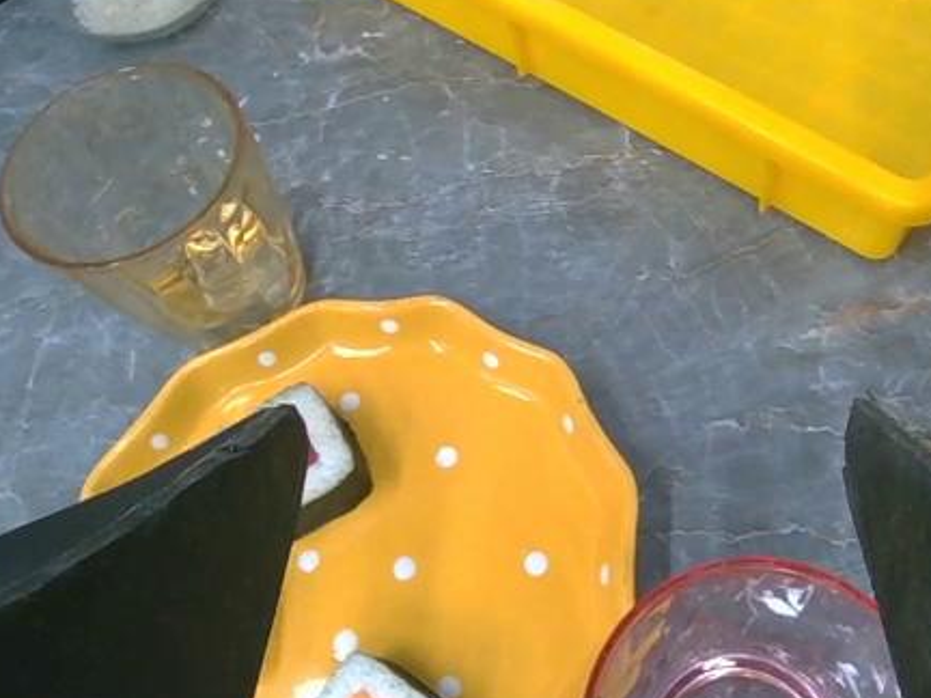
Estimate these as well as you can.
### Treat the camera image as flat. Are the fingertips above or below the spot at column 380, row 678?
Above

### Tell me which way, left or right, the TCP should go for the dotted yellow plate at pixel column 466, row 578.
Left

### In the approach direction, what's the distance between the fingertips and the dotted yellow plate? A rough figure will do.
5 centimeters

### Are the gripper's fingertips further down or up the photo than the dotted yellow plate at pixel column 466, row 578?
Up

